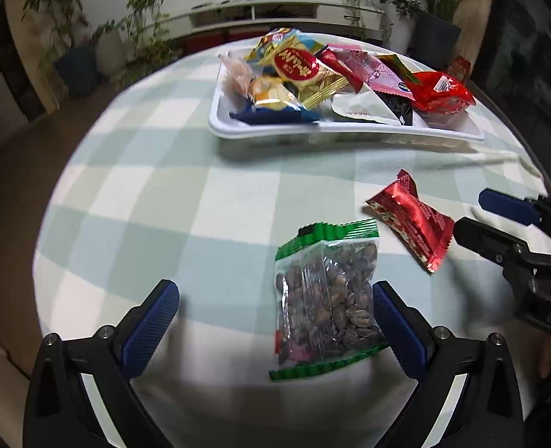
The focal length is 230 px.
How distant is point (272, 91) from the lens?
15.0 centimetres

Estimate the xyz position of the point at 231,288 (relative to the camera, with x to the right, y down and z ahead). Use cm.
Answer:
(-2.5, 3.7, 12.8)

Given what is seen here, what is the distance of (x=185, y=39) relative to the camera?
1356 millimetres

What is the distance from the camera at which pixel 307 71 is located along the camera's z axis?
0.557 ft

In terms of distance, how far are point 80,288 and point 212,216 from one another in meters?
0.121

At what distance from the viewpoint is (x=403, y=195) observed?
129 mm

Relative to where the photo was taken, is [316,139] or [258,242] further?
[316,139]

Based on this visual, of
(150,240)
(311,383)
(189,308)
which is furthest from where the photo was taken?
(150,240)

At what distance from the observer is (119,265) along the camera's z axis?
5.31 inches

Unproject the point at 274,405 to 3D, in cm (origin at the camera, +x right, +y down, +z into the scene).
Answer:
(0.0, 9.6, 9.6)

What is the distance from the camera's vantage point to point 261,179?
0.540 feet

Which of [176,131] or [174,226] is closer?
[174,226]

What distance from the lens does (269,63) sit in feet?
0.617

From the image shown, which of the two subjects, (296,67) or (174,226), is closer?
(174,226)

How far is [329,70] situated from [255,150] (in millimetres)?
98

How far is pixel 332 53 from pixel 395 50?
6.713ft

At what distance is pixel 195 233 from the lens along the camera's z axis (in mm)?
146

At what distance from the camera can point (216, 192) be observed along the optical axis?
161 millimetres

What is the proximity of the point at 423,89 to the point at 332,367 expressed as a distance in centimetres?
26.8

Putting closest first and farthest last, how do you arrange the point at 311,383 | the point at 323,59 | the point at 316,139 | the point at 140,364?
the point at 140,364, the point at 311,383, the point at 316,139, the point at 323,59

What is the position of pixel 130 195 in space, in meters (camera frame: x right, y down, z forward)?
(-0.119, -0.022, 0.163)

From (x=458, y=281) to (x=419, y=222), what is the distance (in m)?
0.056

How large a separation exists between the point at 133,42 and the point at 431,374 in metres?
2.091
